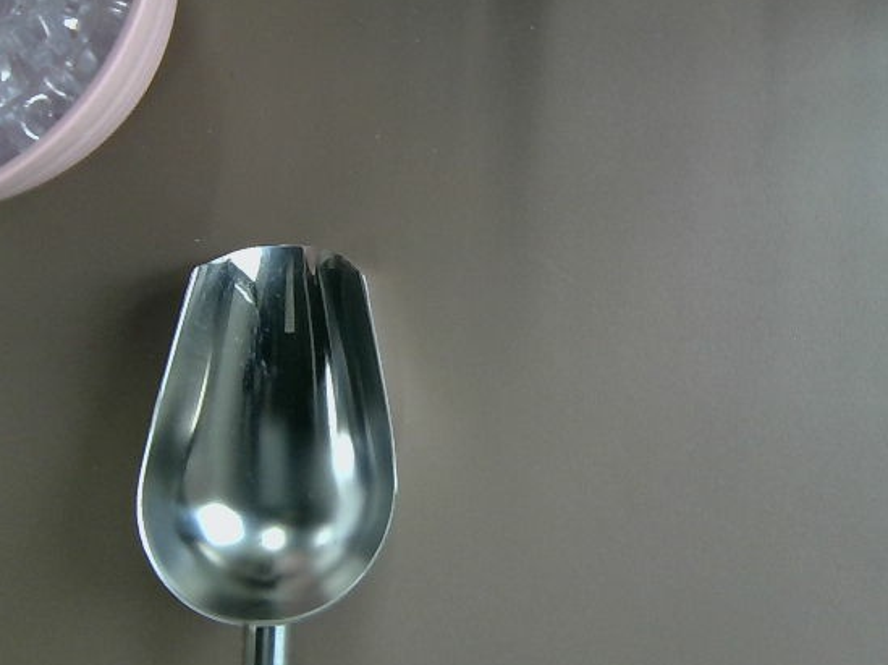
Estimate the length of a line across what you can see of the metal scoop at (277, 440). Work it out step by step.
Real size: about 14.7 cm
Edges: (238, 624), (318, 250)
Apparent size = sqrt((318 - 238)^2 + (624 - 250)^2) = 382 px
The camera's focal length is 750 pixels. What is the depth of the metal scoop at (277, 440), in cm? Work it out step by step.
Distance = focal length * real size / apparent size = 750 * 14.7 / 382 = 28.9 cm
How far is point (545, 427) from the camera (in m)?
0.33
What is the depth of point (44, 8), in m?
0.26
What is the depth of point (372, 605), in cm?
32.3
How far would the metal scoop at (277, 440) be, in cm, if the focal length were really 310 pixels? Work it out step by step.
Distance = focal length * real size / apparent size = 310 * 14.7 / 382 = 11.9 cm
